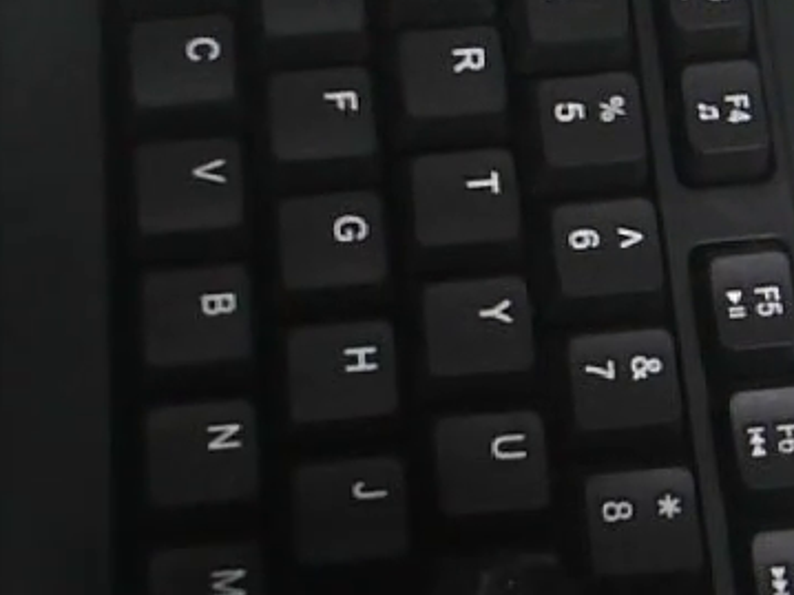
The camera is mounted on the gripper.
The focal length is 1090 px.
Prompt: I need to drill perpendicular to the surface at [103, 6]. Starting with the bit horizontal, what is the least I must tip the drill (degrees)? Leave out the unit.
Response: 82

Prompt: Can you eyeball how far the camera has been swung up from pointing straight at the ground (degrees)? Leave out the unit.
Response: 17

